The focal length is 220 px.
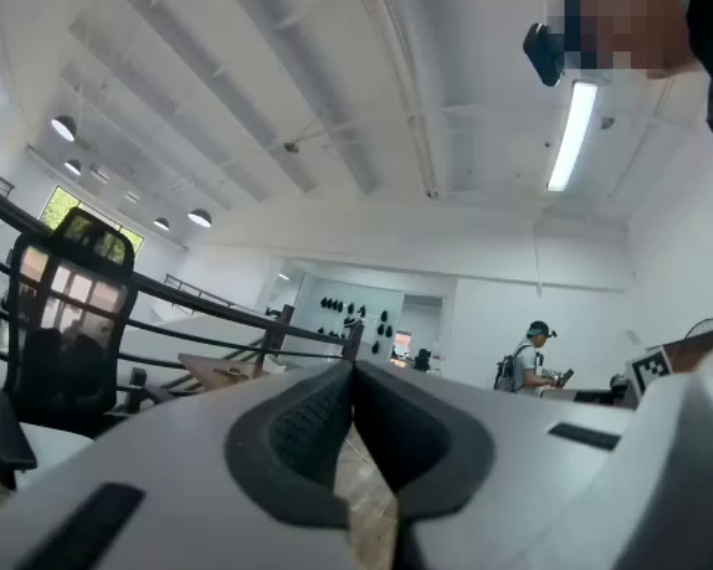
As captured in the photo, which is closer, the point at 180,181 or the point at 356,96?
the point at 356,96

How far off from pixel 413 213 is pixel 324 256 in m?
1.61

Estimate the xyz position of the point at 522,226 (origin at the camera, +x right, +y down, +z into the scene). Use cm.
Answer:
(223.5, -71.3, 249.6)

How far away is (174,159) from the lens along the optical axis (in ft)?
11.87

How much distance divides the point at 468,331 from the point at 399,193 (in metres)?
2.42

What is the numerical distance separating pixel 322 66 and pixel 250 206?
4.12 meters

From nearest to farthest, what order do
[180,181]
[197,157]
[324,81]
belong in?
1. [324,81]
2. [197,157]
3. [180,181]

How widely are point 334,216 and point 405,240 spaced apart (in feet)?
4.76

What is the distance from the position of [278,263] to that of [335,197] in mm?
1841

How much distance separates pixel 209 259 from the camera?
5259 millimetres

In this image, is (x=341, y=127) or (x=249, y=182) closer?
(x=341, y=127)

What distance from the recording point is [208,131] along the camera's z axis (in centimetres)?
297.0

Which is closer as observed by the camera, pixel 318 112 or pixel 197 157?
pixel 318 112

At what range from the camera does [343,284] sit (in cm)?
555.4

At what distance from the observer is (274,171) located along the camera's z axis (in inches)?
150.56

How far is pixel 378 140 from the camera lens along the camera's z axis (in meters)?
2.64

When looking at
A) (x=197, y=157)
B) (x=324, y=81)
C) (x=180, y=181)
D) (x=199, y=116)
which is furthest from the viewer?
(x=180, y=181)

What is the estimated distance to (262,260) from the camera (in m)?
4.42

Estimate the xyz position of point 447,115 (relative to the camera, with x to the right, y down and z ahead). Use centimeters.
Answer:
(104.4, -185.7, 192.4)

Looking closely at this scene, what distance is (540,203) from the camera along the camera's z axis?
244.7cm

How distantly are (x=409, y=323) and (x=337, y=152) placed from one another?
4402mm

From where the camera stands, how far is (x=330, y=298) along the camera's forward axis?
554.4 centimetres

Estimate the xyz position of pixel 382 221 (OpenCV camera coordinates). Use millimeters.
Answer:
(427, -1013, 3389)
